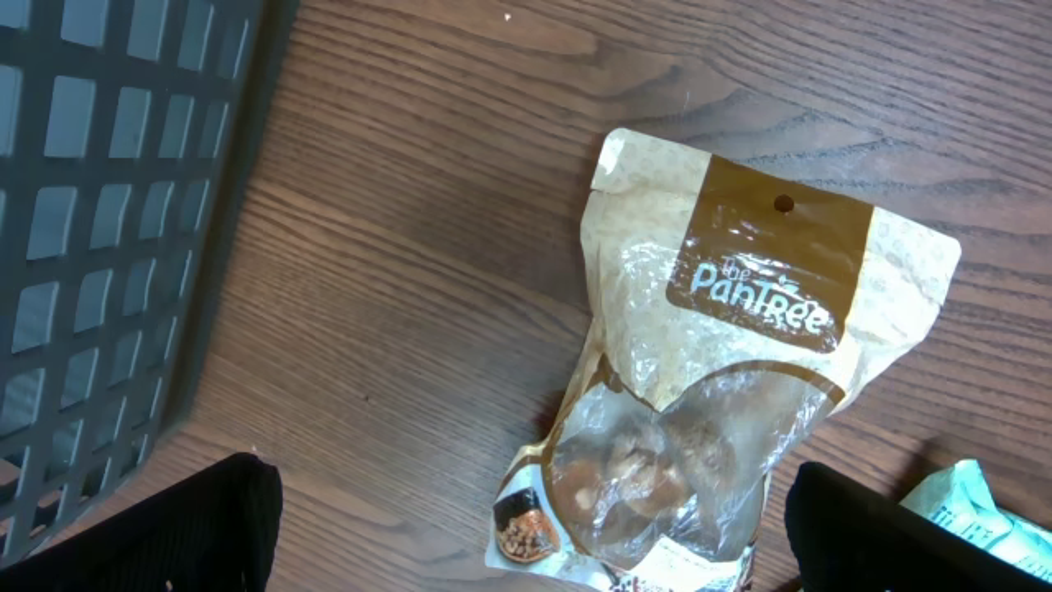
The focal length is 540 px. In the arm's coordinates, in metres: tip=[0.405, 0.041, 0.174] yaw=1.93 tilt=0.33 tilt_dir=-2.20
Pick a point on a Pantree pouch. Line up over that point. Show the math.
Pantree pouch: pixel (768, 286)
Spot straight below the gripper: (590, 311)
Offset right in the picture ≈ 0.072 m
Offset up in the picture ≈ 0.018 m
Picture right, in the arm's axes = (cos(yaw), sin(yaw)) = (cos(1.93), sin(1.93)) = (-0.352, 0.936)
Picture up, in the arm's axes = (-sin(yaw), cos(yaw)) = (-0.936, -0.352)
Move = offset right * picture right + offset up * picture up = 0.072 * (-0.352, 0.936) + 0.018 * (-0.936, -0.352) = (-0.042, 0.061) m
New position = tip + move = (0.405, 0.041) + (-0.042, 0.061) = (0.363, 0.102) m
Length of the move = sqrt((-0.042)^2 + 0.061^2) = 0.074 m
Lined up before moving (within 0.02 m)? 0.074 >= 0.02, so no
